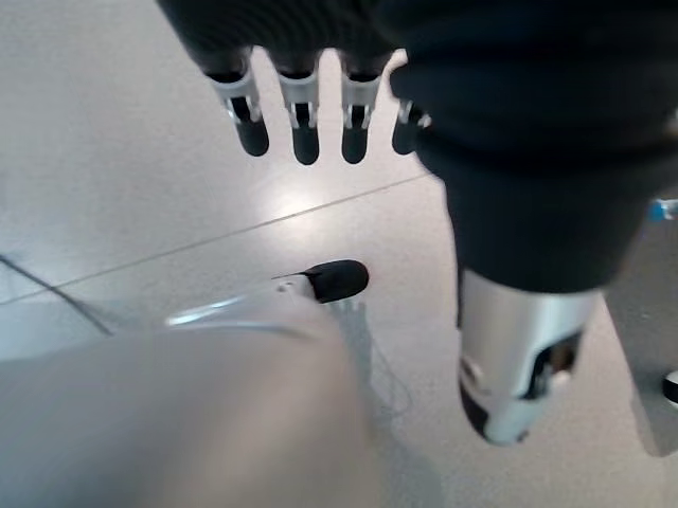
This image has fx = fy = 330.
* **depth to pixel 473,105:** 2 inches.
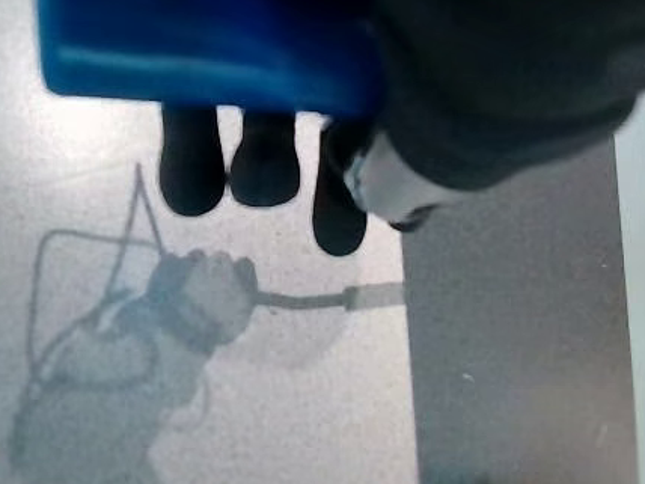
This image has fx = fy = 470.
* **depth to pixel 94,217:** 15 inches.
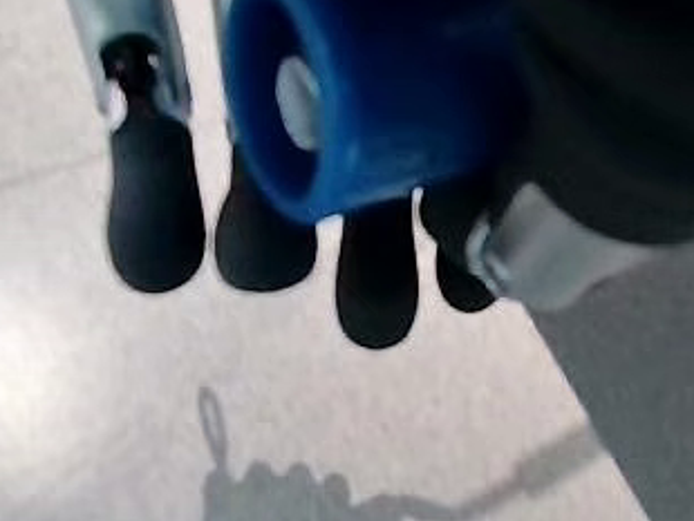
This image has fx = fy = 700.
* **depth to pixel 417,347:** 17 inches.
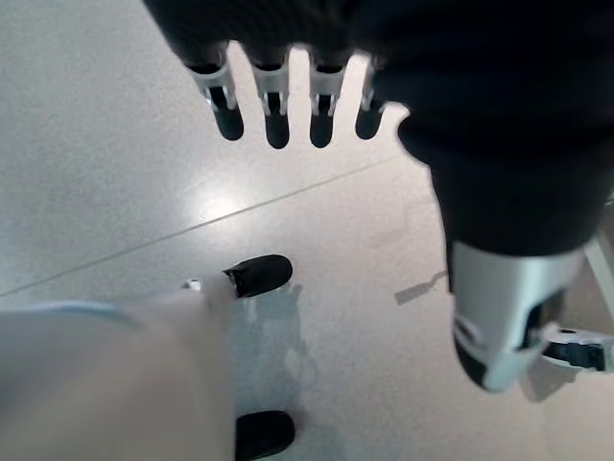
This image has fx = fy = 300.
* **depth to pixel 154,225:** 22 inches.
